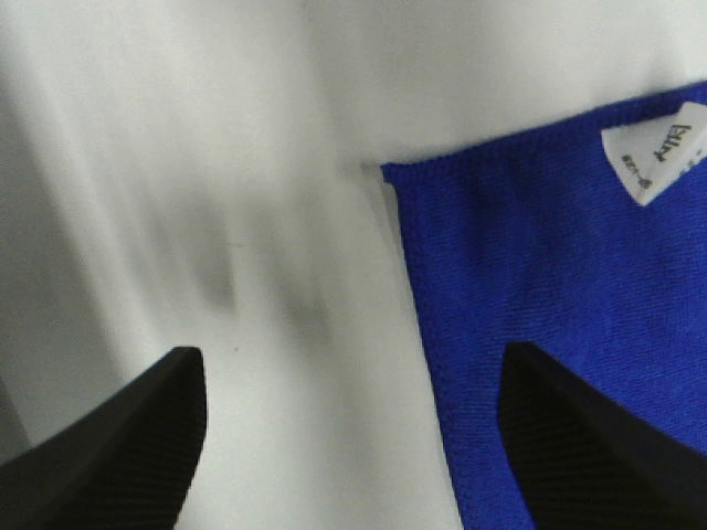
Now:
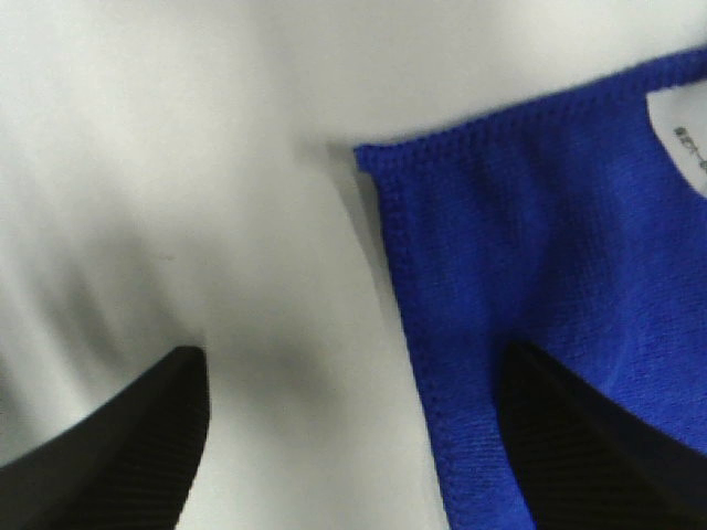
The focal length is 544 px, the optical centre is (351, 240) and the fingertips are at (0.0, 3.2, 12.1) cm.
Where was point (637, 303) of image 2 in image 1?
[601, 293]
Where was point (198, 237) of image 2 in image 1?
[261, 232]
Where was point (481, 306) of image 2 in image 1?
[476, 291]
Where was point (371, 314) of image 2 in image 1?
[390, 295]
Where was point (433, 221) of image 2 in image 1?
[439, 223]
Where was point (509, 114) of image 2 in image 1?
[497, 143]
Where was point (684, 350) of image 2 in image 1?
[642, 333]
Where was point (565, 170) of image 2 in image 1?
[540, 186]
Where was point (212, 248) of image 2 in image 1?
[271, 241]
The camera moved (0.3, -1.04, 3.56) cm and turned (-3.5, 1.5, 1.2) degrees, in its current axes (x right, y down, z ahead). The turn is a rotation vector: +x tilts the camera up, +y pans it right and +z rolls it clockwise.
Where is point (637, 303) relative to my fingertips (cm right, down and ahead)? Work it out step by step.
In image 1: (601, 293)
Lens distortion: small
Corrected for the turn = (601, 293) rotated by (3.5, -1.5, -1.2) degrees = (584, 254)
Disparity in x = 584 - 637 = -53 px
Pixels from centre = 584 - 351 = 233 px
Depth = (focal length * move right - pixels from centre * move ahead) / disparity = (544 * 0.3 - 233 * 3.56) / (-53) = (163.2 - 829.48) / (-53) = -666.28 / (-53) = 12.6 cm
Right of the camera = (x - centre x) * depth / focal length = (637 - 351) * 12.6 / 544 = 6.6 cm
Down from the camera = (y - centre y) * depth / focal length = (303 - 240) * 12.6 / 544 = 1.5 cm
From the fingertips = (right, down, depth) - fingertips = (6.6, 1.5, 12.6) - (0.0, 3.2, 12.1) = (6.6, -1.7, 0.5) cm
Between the fingers? no
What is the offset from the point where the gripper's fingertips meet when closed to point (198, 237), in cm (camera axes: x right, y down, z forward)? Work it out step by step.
In image 1: (261, 232)
Lens distortion: small
Corrected for the turn = (261, 232) rotated by (3.5, -1.5, -1.2) degrees = (246, 201)
Disparity in x = 246 - 198 = 48 px
Pixels from centre = 246 - 351 = -105 px
Depth = (focal length * move right - pixels from centre * move ahead) / disparity = (544 * 0.3 - (-105) * 3.56) / 48 = (163.2 - (-373.8)) / 48 = 537 / 48 = 11.2 cm
Right of the camera = (x - centre x) * depth / focal length = (198 - 351) * 11.2 / 544 = -3.1 cm
Down from the camera = (y - centre y) * depth / focal length = (237 - 240) * 11.2 / 544 = -0.1 cm
From the fingertips = (right, down, depth) - fingertips = (-3.1, -0.1, 11.2) - (0.0, 3.2, 12.1) = (-3.1, -3.3, -0.9) cm
Between the fingers? no
